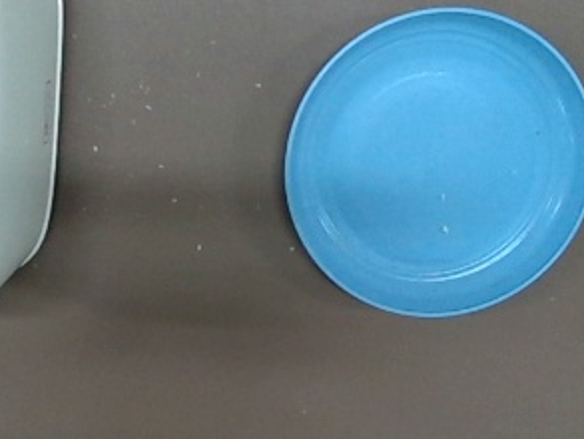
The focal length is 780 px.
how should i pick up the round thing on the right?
grip it by the rim, keeping it level
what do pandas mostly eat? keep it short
mostly bamboo
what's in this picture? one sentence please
a round blue plate sits on a brownish-grey surface scattered with small crumbs, with part of a pale grey-green object at the left edge.
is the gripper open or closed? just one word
unclear
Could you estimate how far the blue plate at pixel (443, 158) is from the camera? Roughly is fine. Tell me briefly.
Somewhere near 52cm.
